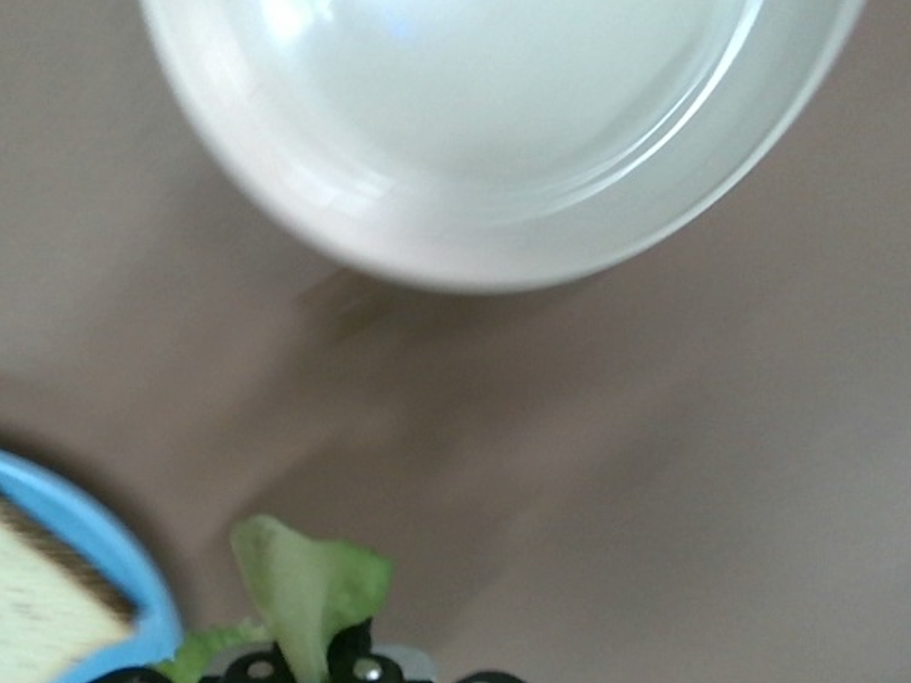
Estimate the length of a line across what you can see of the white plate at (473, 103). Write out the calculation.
Real size ~ 18.2 cm
Opposite edges: (183, 105), (802, 105)
Size in the image = 802 - 183 = 619 px
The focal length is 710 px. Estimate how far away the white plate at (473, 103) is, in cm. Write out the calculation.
Depth = focal length * real size / size in the image = 710 * 18.2 / 619 = 20.9 cm
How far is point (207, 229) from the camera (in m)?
0.244
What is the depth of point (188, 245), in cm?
24.6
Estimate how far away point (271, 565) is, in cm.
14.4
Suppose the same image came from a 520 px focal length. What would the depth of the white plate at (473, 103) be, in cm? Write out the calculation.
Depth = focal length * real size / size in the image = 520 * 18.2 / 619 = 15.3 cm
